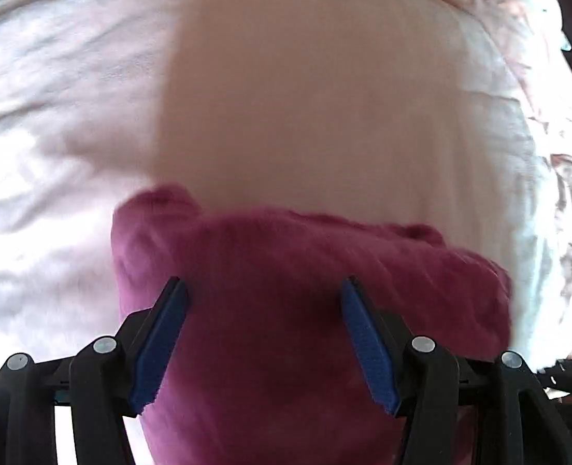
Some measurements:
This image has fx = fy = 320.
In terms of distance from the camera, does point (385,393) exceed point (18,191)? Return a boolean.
False
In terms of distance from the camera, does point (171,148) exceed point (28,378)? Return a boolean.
True
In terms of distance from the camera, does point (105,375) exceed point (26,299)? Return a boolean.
False
